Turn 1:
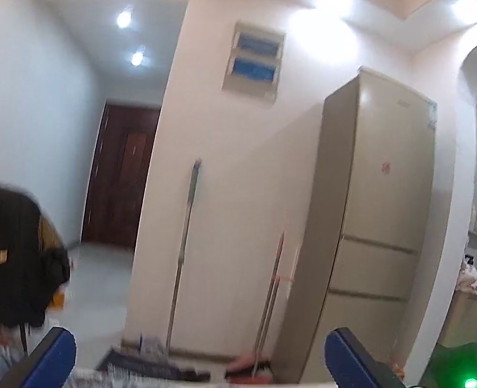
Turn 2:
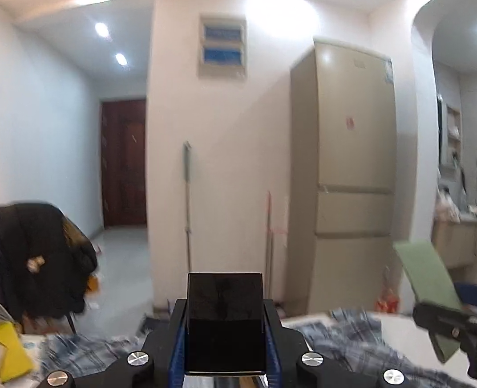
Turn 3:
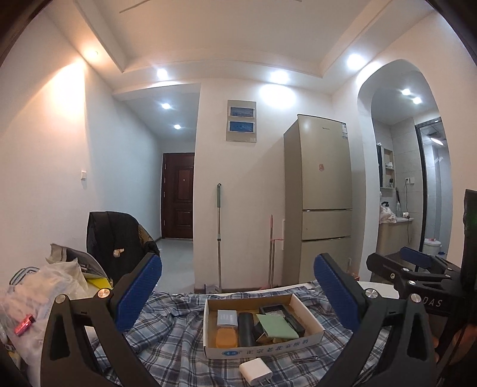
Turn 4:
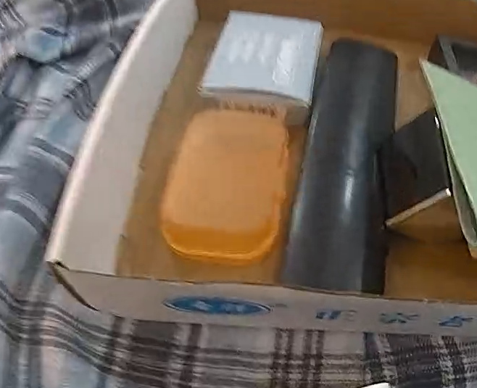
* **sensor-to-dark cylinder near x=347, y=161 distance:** 17 cm.
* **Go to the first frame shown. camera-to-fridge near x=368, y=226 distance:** 129 cm.
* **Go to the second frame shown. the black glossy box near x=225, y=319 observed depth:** 9 cm.
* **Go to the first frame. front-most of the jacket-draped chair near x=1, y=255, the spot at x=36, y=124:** The jacket-draped chair near x=1, y=255.
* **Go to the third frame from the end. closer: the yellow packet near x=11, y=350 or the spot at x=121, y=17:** The yellow packet near x=11, y=350.
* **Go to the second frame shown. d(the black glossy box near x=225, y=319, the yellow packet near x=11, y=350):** 48 cm.
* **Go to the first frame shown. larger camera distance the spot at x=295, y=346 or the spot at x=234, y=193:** The spot at x=234, y=193.
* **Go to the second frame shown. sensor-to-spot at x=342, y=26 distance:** 179 cm.
